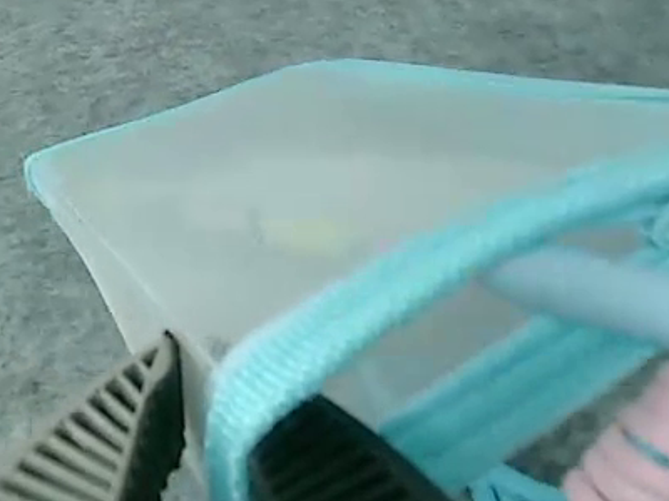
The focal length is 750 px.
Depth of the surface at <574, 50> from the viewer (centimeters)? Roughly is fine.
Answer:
31 centimeters
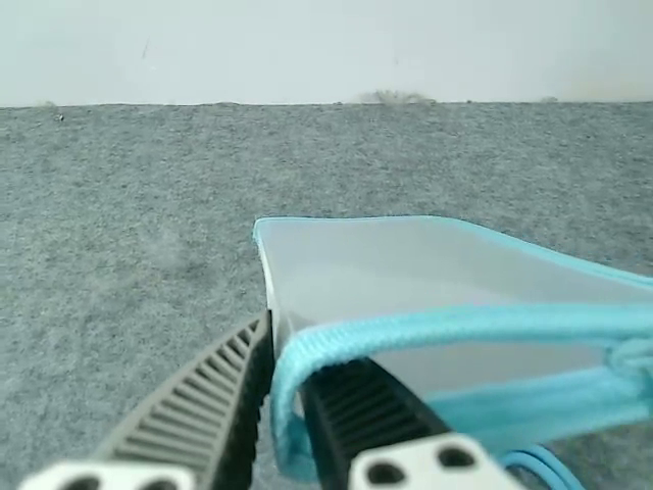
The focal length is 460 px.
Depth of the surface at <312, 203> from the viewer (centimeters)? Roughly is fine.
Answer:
34 centimeters
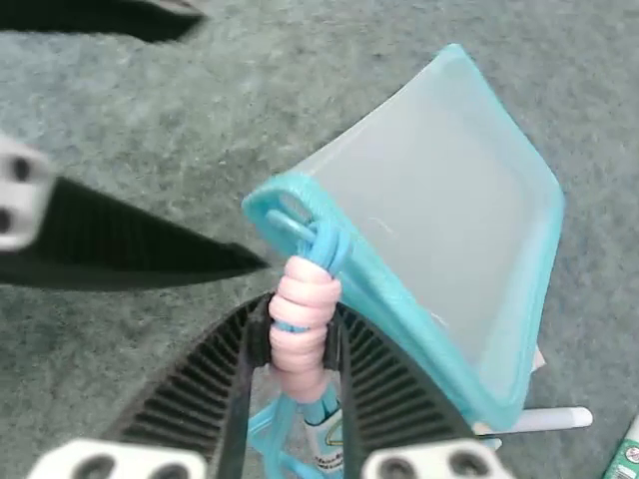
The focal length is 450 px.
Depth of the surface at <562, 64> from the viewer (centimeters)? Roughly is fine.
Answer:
34 centimeters
